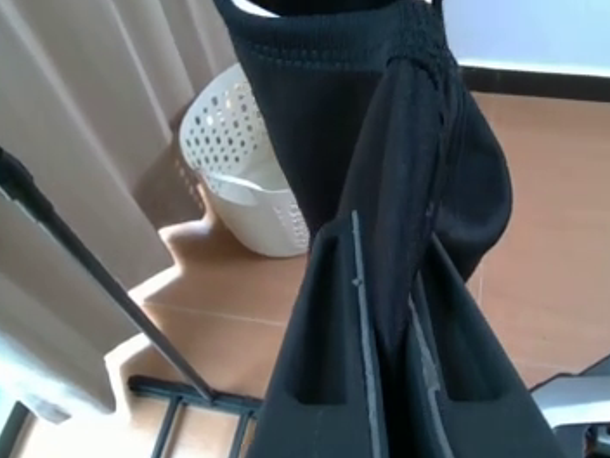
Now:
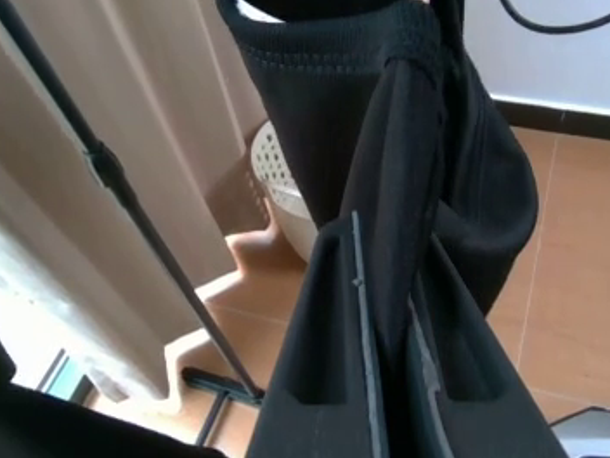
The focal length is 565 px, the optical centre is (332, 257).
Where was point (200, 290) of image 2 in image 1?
[134, 292]
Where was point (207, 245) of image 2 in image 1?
[139, 244]
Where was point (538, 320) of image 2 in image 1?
[492, 287]
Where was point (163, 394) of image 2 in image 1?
[110, 408]
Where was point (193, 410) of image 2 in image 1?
[144, 420]
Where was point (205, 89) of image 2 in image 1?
[119, 72]
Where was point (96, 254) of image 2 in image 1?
[14, 268]
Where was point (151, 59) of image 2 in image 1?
[53, 42]
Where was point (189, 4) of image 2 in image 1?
out of view
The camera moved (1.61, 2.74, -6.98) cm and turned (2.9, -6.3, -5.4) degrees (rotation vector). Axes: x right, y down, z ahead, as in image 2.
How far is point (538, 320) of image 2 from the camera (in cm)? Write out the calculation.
In image 1: (492, 287)
Lens distortion: small
Without the rotation = (492, 287) rotated by (-2.9, 6.3, 5.4) degrees = (557, 336)
Parallax in x = 557 - 538 = 19 px
Pixels from centre = 557 - 332 = 225 px
Depth = (focal length * move right - pixels from centre * move ahead) / parallax = (565 * 1.61 - 225 * (-6.98)) / 19 = (909.65 - (-1570.5)) / 19 = 2480.15 / 19 = 130.5 cm
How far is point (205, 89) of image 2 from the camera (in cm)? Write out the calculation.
In image 1: (119, 72)
Lens distortion: small
Without the rotation = (119, 72) rotated by (-2.9, 6.3, 5.4) degrees = (206, 93)
Parallax in y = 93 - 89 = 4 px, too small to triangulate
Depth by eye ~ 112.5 cm
